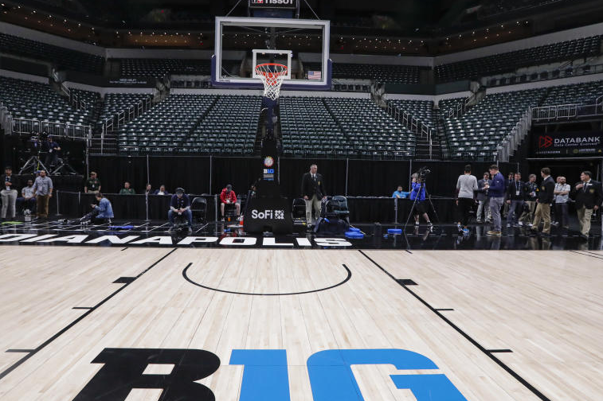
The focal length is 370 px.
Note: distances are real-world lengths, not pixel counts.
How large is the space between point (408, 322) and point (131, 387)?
8.18ft

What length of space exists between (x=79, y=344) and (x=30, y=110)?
58.8 feet

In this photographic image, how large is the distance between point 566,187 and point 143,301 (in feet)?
37.4

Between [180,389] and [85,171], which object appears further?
[85,171]

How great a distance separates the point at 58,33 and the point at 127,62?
14.7ft

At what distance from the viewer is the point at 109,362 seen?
2.62 metres

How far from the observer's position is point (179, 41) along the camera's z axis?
2652 centimetres

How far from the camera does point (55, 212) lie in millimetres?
11502

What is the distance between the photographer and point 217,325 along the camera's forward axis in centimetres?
340

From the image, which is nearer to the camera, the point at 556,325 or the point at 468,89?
the point at 556,325

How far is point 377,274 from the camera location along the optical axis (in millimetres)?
5507

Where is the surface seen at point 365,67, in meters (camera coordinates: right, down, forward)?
(4.33, -9.22, 26.08)

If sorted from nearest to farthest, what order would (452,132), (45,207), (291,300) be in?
(291,300)
(45,207)
(452,132)

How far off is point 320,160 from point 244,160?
271 centimetres

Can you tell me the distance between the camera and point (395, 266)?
6066mm

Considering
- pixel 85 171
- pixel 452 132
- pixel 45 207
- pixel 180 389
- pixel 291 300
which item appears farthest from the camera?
pixel 452 132

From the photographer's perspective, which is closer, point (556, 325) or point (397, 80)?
point (556, 325)

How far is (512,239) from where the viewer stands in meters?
9.09

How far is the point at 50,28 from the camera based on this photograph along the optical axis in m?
23.1

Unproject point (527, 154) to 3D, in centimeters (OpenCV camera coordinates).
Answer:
(969, -198, 1683)

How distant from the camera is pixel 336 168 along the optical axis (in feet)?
43.9

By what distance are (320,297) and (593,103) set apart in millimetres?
17599

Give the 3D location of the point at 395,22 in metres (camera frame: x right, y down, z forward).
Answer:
(7.01, -13.45, 28.65)
